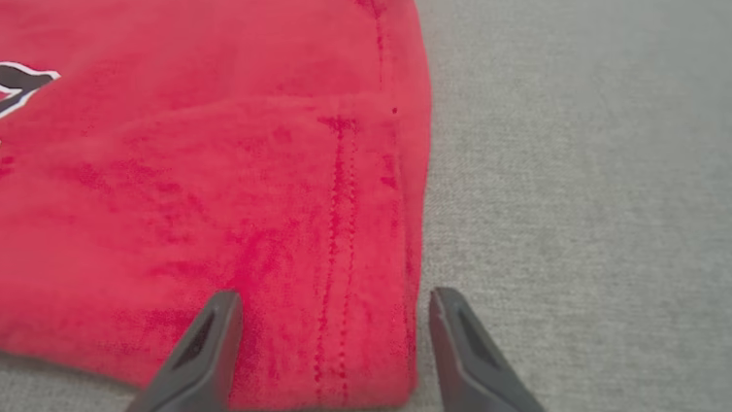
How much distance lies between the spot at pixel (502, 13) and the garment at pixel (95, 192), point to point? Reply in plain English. Between the spot at pixel (502, 13) and the garment at pixel (95, 192), the distance is 17.3cm.
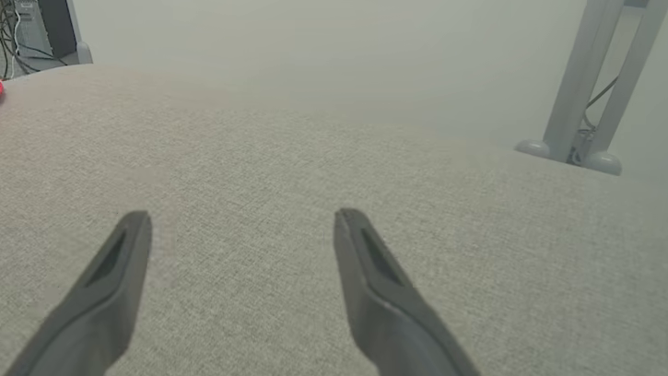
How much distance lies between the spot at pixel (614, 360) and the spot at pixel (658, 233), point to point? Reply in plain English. Between the spot at pixel (614, 360) and the spot at pixel (658, 233), the distance is 10.8cm.
